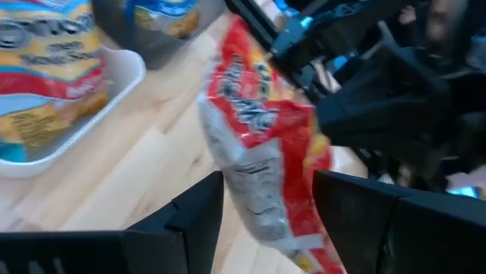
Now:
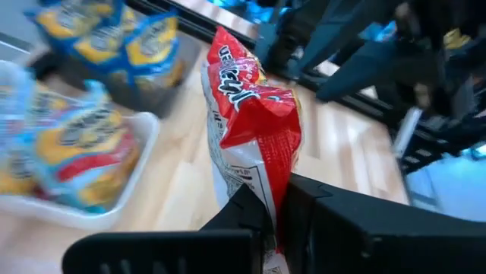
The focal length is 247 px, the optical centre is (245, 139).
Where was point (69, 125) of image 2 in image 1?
[12, 18]
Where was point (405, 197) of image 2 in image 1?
hidden
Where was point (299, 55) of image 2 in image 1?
[317, 67]
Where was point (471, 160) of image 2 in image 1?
hidden
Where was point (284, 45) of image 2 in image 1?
[308, 48]
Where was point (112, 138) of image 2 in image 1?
[75, 65]
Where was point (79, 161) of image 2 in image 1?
[12, 76]
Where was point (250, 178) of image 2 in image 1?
moved
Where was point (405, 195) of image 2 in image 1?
hidden
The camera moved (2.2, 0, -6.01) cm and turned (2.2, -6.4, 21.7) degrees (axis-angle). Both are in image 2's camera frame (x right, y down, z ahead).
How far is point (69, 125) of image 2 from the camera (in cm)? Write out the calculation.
In image 1: (12, 18)
Lens distortion: small
Corrected for the turn = (12, 18) rotated by (-2.2, 6.4, -21.7) degrees = (38, 119)
Disparity in x = 38 - 69 = -31 px
Pixels from centre = 38 - 245 = -207 px
Depth = (focal length * move right - pixels from centre * move ahead) / disparity = (247 * 2.2 - (-207) * (-6.01)) / (-31) = (543.4 - 1244.07) / (-31) = -700.67 / (-31) = 22.6 cm
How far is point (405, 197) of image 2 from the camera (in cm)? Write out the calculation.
In image 1: hidden, so can't triangulate
Depth by eye ~ 56.1 cm
